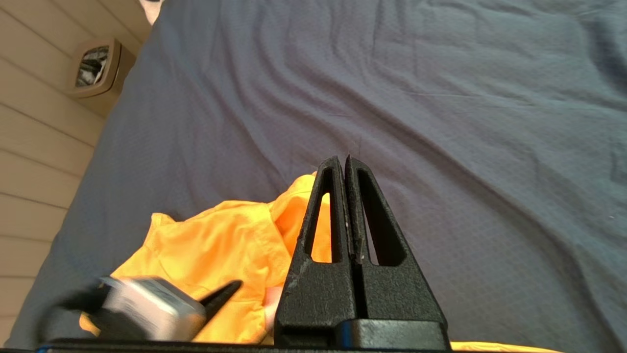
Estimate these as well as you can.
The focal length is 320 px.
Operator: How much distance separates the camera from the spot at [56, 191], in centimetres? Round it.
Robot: roughly 112 cm
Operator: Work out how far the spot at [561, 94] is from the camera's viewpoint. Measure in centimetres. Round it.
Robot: roughly 35 cm
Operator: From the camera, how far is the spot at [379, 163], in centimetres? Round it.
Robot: roughly 38 cm
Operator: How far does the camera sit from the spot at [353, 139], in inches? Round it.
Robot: roughly 16 in
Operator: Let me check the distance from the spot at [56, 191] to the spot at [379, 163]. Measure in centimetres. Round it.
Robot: roughly 124 cm
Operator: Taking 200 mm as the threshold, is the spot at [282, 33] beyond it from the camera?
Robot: yes
